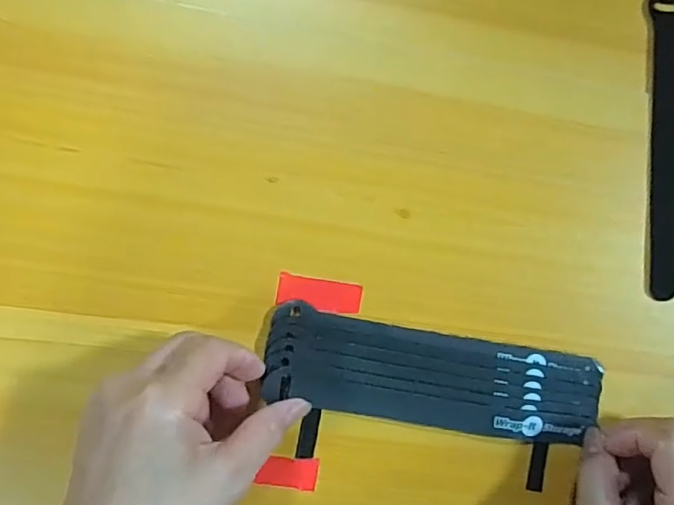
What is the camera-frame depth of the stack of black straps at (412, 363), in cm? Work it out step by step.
Edge pixels: (263, 348), (599, 402)
True size across the view ~ 20.0 cm
Size in the image = sqrt((599 - 263)**2 + (402 - 348)**2) = 340 px
Focal length ~ 570 px
Distance = focal length * true size / size in the image = 570 * 20.0 / 340 = 33.5 cm
